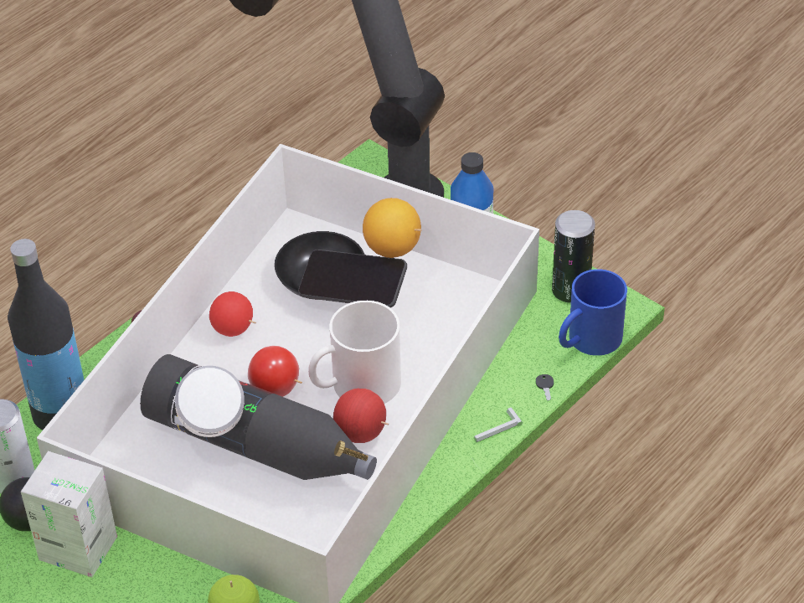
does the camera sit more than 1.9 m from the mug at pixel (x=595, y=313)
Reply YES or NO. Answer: YES
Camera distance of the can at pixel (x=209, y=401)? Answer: Roughly 2.31 m from the viewpoint.
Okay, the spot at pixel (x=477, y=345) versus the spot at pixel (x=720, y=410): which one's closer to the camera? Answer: The spot at pixel (x=477, y=345) is the nearer one.
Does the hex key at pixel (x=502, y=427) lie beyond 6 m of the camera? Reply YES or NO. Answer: NO
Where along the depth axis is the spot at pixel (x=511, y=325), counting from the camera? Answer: The spot at pixel (x=511, y=325) sits about 2.54 m away.
